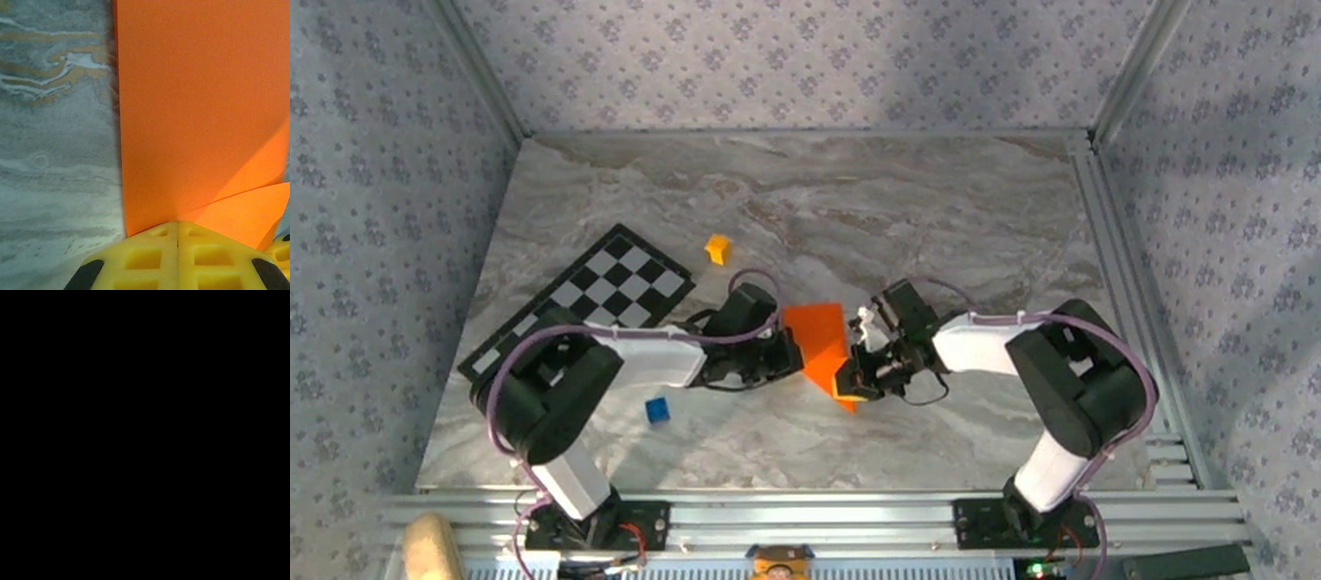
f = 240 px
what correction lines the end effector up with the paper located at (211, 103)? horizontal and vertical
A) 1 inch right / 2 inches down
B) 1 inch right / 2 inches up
B) 1 inch right / 2 inches up
